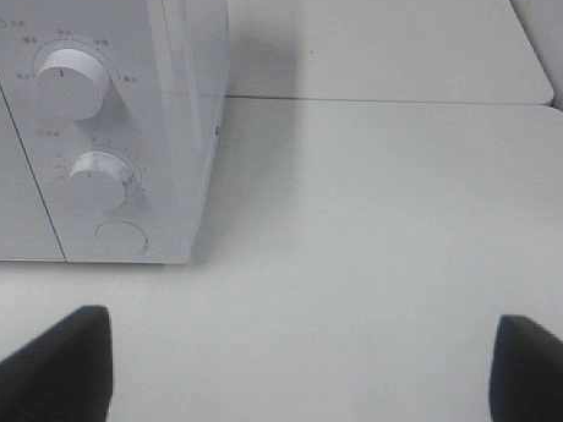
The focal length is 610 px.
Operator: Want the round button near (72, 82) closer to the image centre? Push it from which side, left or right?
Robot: left
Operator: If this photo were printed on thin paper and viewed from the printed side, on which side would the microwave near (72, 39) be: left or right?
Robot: left
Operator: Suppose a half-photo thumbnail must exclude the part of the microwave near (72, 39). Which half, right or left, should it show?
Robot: right
